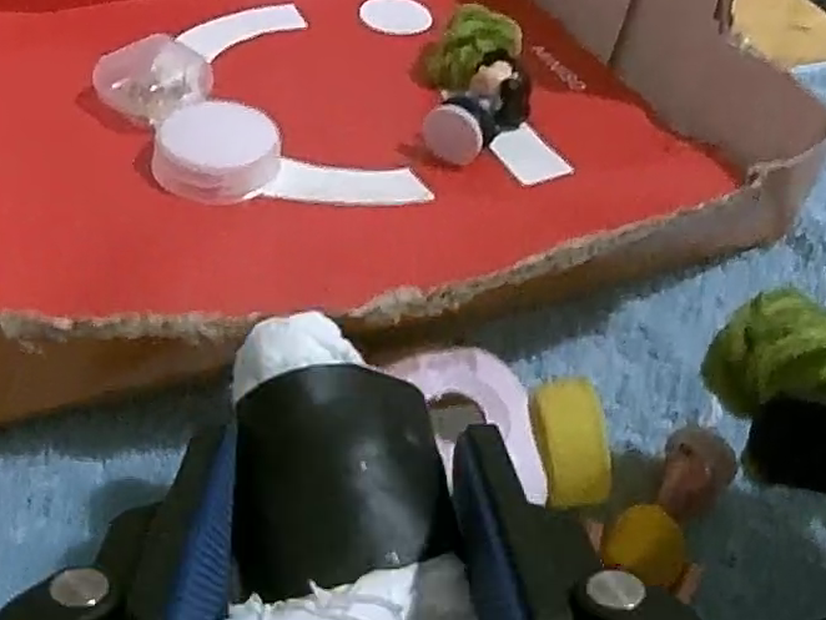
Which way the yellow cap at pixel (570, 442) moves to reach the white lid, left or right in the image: left.
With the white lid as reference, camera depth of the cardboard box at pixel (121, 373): closer.
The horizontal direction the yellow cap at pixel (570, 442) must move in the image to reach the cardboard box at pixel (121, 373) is left.
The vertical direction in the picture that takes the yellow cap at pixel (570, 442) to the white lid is up.
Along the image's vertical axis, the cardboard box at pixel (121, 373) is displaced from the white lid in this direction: down.
